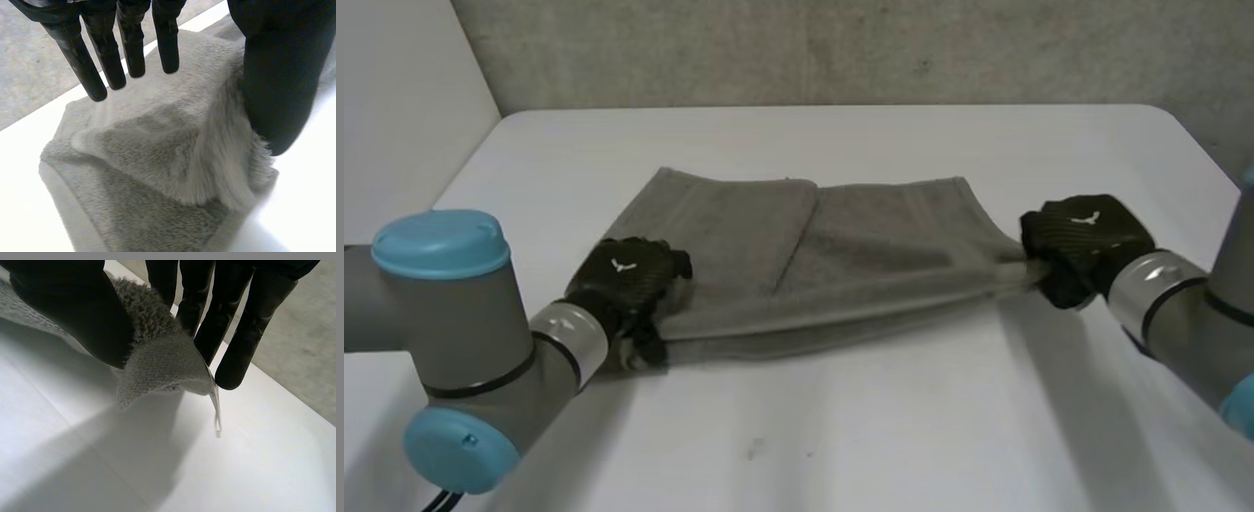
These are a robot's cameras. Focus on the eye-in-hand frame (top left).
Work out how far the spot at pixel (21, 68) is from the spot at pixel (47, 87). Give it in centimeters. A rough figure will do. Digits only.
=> 7
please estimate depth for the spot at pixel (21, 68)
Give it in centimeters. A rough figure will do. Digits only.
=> 52
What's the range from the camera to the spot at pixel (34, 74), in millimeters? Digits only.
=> 533
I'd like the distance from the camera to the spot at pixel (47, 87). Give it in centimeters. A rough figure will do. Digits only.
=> 56
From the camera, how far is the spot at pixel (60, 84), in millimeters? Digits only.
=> 569
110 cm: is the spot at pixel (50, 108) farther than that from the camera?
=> No.
